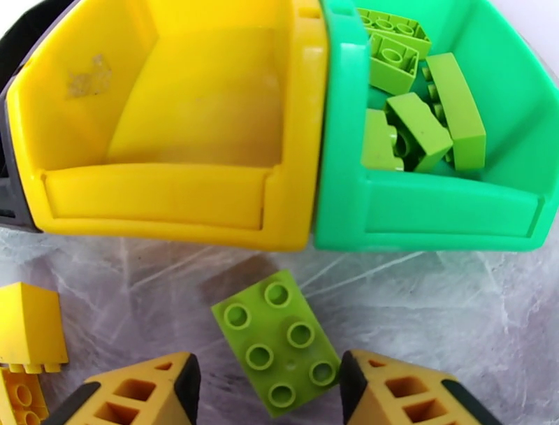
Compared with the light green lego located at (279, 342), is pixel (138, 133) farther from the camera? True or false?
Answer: True.
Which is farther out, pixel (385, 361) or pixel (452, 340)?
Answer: Pixel (452, 340).
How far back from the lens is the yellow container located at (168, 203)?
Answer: 3.7 inches.
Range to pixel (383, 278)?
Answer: 4.8 inches.
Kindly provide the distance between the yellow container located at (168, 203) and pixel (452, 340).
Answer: 5.4 inches.
